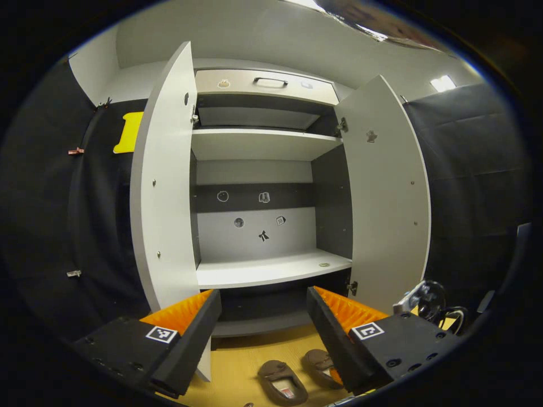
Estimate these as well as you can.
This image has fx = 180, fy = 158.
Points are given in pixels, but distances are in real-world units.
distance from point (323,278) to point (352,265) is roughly 21.0 centimetres
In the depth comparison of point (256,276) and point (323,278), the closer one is point (256,276).
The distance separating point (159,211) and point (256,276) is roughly 35.5 centimetres.
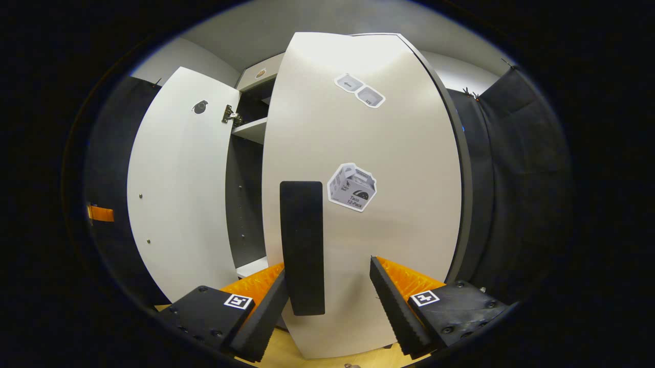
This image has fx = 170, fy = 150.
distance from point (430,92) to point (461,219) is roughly 23.9 centimetres
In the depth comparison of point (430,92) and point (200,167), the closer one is point (430,92).
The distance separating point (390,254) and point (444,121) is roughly 24.1 centimetres.
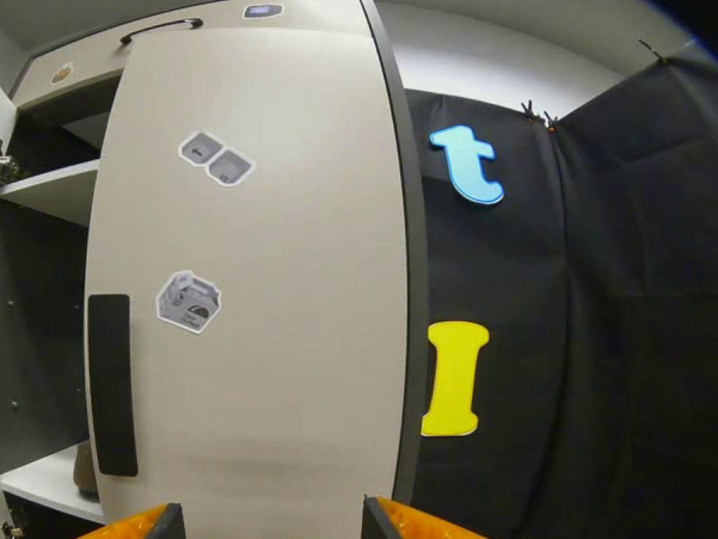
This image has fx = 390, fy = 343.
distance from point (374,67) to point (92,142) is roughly 53.8 centimetres
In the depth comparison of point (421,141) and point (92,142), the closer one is point (92,142).
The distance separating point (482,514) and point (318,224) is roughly 102.6 centimetres.
